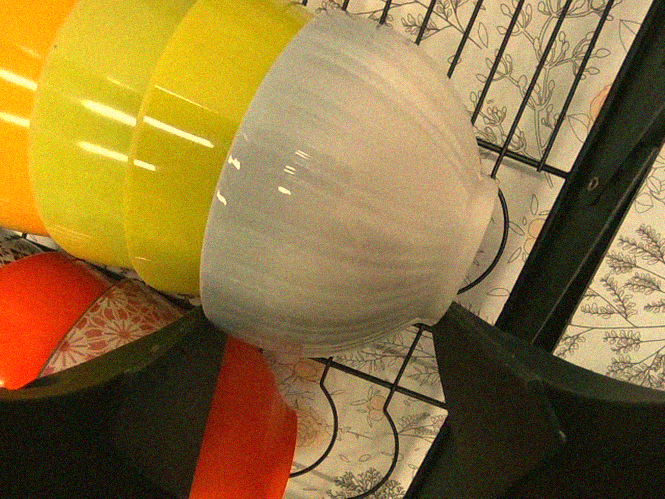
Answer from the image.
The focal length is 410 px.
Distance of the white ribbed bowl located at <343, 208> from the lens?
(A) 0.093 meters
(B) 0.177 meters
A

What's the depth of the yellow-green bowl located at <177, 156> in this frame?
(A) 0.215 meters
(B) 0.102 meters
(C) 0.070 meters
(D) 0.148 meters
B

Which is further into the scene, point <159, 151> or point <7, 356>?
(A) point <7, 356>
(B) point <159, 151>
A

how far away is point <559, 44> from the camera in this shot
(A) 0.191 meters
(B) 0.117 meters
A

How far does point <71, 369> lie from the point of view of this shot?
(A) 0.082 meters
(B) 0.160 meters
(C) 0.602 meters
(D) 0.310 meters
A

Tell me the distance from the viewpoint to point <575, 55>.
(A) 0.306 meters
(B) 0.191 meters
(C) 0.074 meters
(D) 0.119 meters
B

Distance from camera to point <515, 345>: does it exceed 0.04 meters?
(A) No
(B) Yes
B

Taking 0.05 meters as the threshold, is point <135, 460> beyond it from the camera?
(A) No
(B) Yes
B

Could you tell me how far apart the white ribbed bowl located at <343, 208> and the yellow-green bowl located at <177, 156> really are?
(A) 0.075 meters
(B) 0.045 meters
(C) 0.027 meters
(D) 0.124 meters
B

